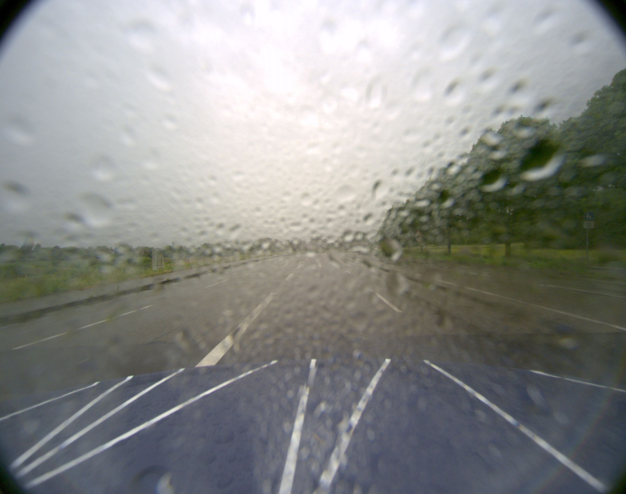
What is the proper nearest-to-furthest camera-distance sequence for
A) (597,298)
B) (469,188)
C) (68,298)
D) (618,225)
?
(597,298), (68,298), (469,188), (618,225)

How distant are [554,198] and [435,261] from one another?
390 inches

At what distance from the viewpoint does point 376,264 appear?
19.3m

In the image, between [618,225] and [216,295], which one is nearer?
[216,295]

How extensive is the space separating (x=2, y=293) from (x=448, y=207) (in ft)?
101

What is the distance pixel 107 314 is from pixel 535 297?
12943 mm

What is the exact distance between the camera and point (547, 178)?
13201 millimetres

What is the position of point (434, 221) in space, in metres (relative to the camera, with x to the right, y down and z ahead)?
(16.75, -3.88, 30.64)

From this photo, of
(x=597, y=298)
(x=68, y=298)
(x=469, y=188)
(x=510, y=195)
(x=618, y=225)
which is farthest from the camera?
(x=618, y=225)

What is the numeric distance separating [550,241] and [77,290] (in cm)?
6887

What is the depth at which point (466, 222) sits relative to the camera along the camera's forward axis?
89.5 ft

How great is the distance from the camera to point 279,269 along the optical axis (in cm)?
1737

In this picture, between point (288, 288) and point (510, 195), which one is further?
point (510, 195)

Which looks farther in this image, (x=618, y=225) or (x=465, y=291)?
(x=618, y=225)

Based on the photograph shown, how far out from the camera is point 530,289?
7.96m

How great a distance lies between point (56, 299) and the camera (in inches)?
331

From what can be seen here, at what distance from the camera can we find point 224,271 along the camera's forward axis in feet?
61.7

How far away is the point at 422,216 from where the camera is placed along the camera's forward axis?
29240 millimetres

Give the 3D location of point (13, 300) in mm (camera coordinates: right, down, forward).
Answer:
(-10438, 1783, 7623)

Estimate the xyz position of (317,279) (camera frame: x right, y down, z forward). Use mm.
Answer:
(190, 1535, 11190)

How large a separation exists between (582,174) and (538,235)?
2025 inches

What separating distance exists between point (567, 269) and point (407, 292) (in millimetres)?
9838

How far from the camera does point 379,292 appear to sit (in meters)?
7.81
